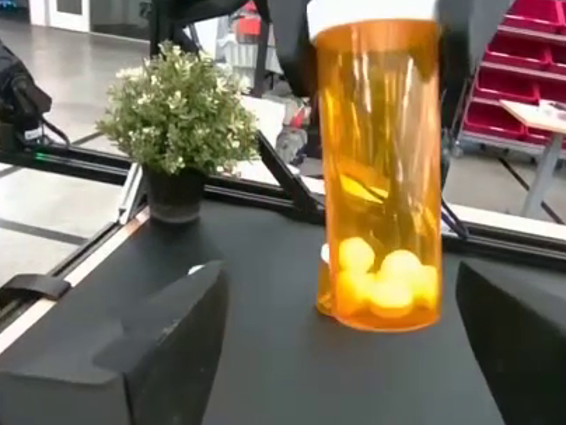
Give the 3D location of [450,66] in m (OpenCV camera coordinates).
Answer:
(0.030, -0.026, 0.079)

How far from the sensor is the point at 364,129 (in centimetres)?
8.3

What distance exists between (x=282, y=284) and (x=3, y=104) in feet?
1.666

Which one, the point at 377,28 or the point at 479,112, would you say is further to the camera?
the point at 479,112

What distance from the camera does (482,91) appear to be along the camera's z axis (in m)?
4.231

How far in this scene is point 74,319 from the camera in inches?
16.55

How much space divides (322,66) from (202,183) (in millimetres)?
514

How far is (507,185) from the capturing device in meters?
3.505

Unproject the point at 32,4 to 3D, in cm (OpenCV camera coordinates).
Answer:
(-299.5, -248.9, 543.5)

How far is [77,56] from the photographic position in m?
4.966

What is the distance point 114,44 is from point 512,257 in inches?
224.02

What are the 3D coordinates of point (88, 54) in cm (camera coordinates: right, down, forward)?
(-216.9, -177.7, 509.1)

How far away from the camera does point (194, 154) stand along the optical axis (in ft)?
1.703

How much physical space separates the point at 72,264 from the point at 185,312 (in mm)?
472

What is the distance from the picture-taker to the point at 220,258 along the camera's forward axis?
54.2 cm

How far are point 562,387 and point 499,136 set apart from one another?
187.50 inches

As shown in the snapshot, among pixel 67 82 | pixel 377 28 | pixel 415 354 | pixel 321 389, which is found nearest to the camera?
pixel 377 28

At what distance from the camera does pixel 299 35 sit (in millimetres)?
89

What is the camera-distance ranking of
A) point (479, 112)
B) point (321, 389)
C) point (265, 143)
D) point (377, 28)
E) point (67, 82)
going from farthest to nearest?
point (479, 112)
point (67, 82)
point (265, 143)
point (321, 389)
point (377, 28)

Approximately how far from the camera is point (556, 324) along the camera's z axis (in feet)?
0.232

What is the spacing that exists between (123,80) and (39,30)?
19.594ft

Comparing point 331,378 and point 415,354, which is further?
point 415,354

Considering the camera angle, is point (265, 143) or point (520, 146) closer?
point (265, 143)
